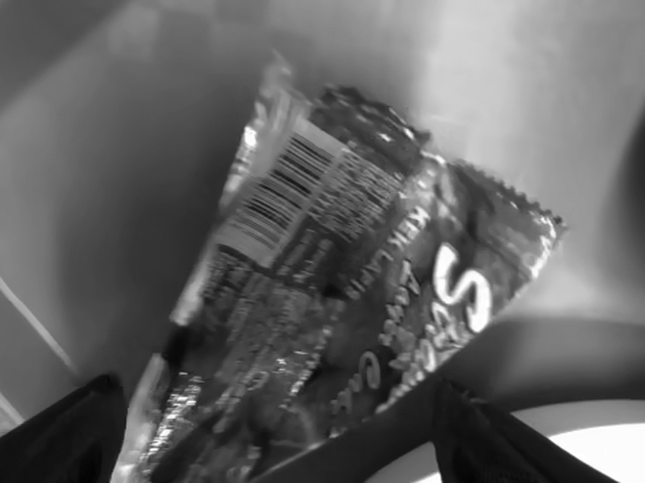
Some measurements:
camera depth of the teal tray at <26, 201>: 10.9 centimeters
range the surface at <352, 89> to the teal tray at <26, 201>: 9.0 centimeters
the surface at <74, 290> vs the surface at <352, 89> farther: the surface at <74, 290>
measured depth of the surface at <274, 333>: 9.8 centimeters
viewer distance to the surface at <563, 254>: 10.9 centimeters
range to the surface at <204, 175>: 10.7 centimeters
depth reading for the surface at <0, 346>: 11.4 centimeters
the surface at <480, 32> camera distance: 9.7 centimeters
